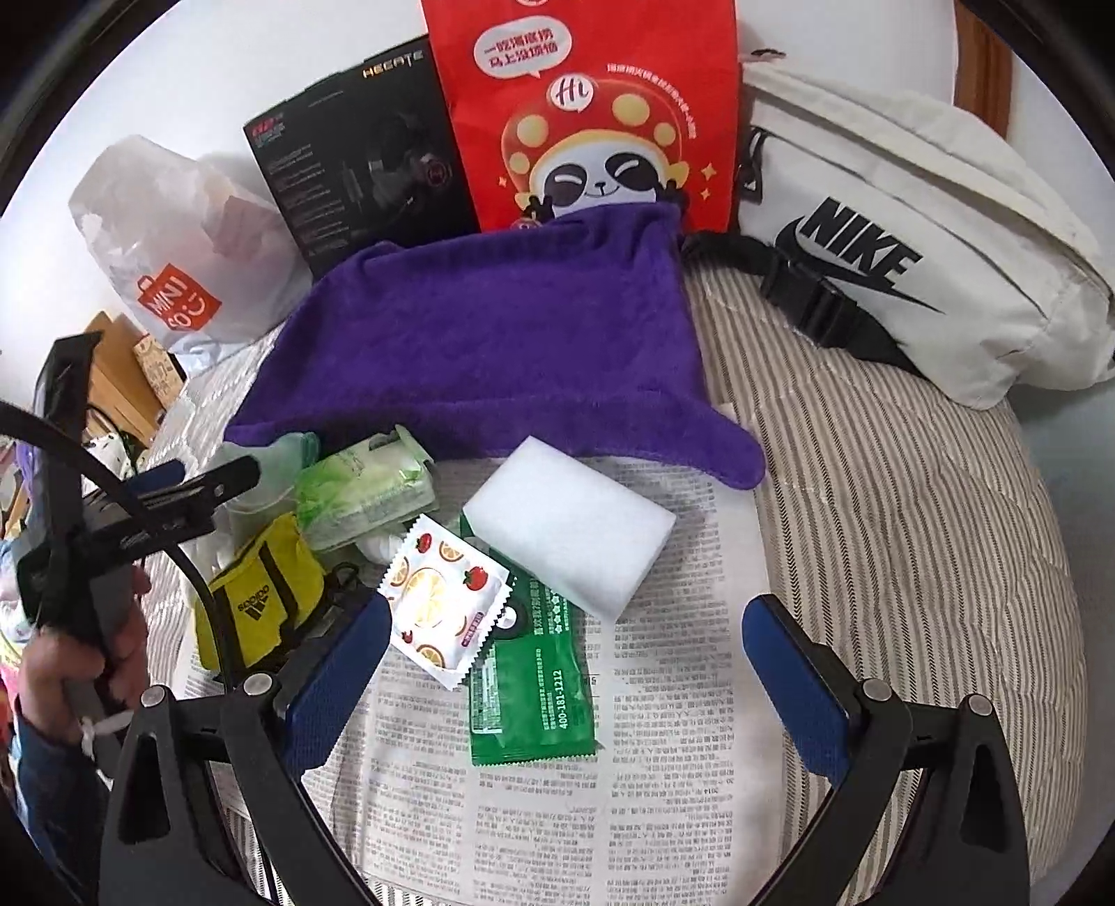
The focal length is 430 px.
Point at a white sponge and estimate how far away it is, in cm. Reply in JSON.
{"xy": [548, 511], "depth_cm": 18.1}
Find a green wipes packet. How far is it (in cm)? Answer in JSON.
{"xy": [528, 690], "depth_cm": 16.9}
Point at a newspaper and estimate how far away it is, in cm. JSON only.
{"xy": [675, 810], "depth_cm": 13.2}
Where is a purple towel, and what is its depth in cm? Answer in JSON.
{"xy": [559, 332], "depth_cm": 28.9}
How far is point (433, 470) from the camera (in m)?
0.245
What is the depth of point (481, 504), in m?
0.185
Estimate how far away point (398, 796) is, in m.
0.147
